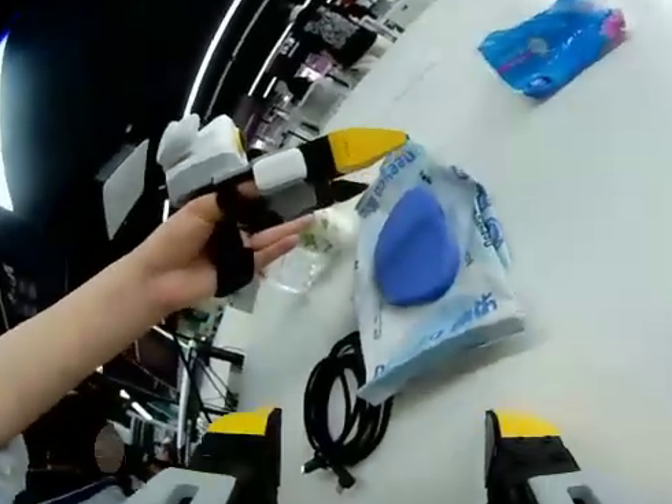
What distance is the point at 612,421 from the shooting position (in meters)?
0.053

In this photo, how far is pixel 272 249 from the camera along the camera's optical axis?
25.3 centimetres

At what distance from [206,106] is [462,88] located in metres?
5.664

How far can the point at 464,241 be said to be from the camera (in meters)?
0.160

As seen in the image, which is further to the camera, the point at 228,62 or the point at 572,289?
the point at 228,62

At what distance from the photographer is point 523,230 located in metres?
0.132

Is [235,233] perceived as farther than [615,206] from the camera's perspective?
Yes

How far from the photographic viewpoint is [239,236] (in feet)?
0.744

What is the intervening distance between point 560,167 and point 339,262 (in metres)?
0.263

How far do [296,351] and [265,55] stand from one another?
556.4cm

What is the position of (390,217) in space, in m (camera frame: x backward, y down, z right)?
(-0.251, -0.031, 0.047)

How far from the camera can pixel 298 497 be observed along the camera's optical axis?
0.717ft

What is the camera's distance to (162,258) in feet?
0.599

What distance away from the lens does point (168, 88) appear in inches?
118.53

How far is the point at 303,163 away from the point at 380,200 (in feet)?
0.415

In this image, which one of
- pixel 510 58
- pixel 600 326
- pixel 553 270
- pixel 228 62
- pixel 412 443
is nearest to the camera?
pixel 600 326

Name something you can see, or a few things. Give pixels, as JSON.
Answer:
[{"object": "snack packet", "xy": [552, 41]}, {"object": "coiled black cable", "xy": [339, 411]}]

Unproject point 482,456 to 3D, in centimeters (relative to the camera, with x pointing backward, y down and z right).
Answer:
(-9.5, 9.4, 6.4)
